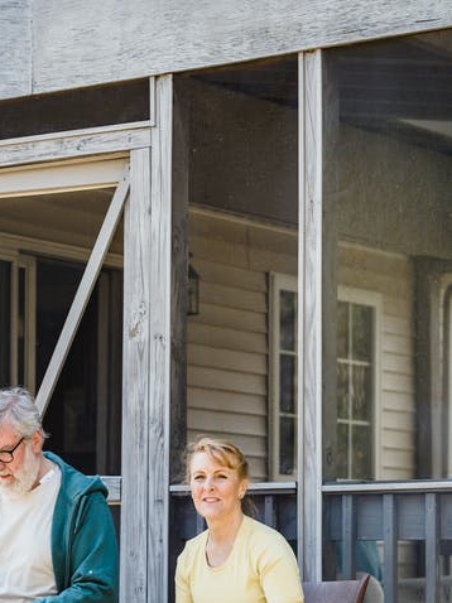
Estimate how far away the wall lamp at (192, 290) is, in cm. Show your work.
Opposite edges: (194, 266), (193, 317)
True span ≈ 17.2 cm
Span in pixels = √((194 − 193)² + (317 − 266)²) = 51 px
Focal length ≈ 2910 px
Depth = focal length × true span ÷ span in pixels = 2910 × 17.2 ÷ 51 = 981.4 cm
